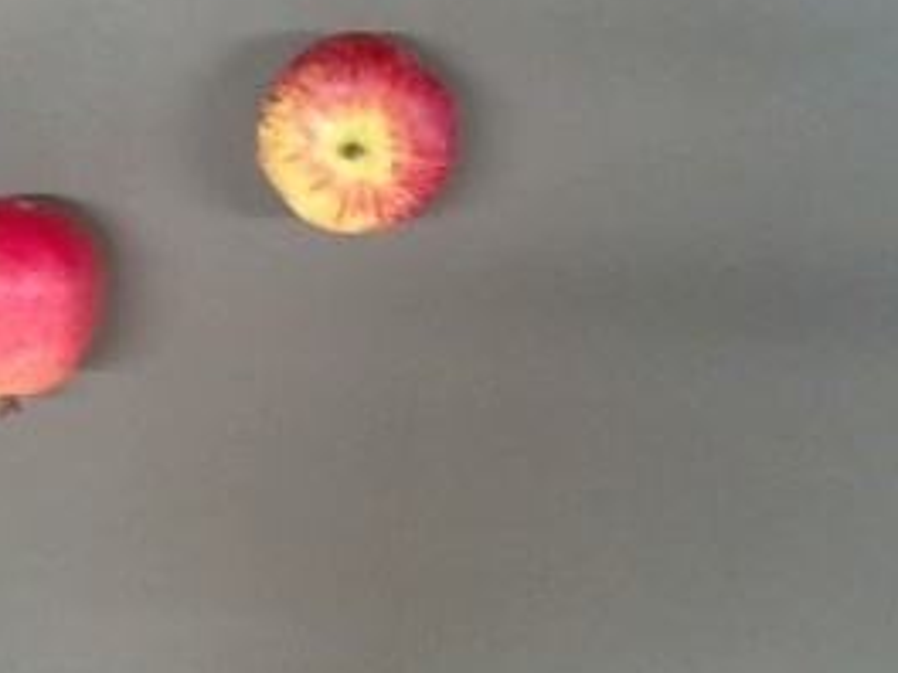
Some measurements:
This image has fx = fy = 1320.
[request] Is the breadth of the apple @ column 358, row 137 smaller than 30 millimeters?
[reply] No
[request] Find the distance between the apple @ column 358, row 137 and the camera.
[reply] About 47.6 centimeters.
